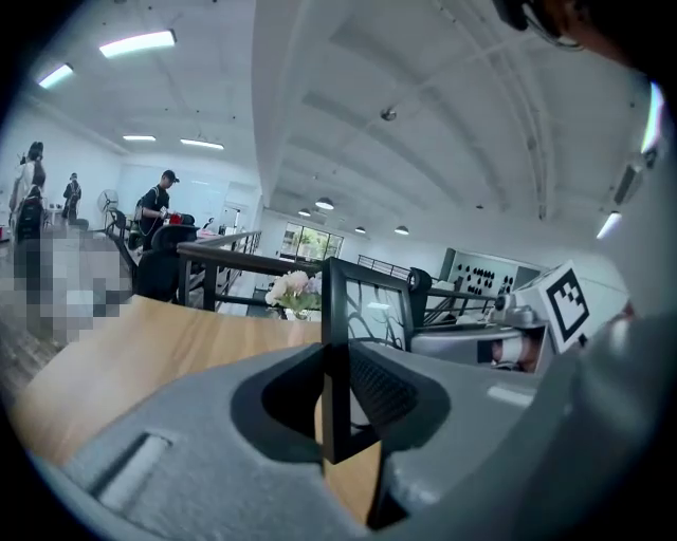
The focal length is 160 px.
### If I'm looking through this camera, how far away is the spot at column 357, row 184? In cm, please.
511 cm

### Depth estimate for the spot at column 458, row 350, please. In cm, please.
11 cm

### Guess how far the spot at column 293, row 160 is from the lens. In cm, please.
424 cm

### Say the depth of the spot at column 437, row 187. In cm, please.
401 cm

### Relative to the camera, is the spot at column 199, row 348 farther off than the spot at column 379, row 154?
No

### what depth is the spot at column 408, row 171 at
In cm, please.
375 cm

